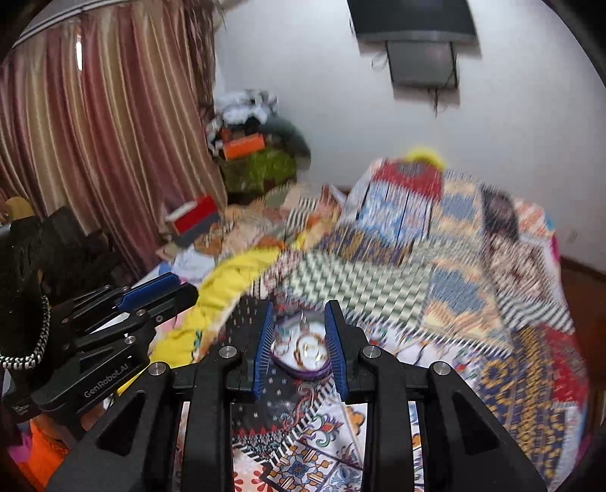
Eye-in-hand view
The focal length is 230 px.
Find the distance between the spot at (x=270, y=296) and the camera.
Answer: 425 millimetres
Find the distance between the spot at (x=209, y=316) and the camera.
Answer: 514 millimetres
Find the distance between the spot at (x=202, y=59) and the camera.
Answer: 1408 millimetres
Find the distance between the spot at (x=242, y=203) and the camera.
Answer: 1823 millimetres
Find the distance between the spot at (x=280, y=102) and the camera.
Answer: 1563 millimetres
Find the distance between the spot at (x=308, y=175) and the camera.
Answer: 1854 millimetres
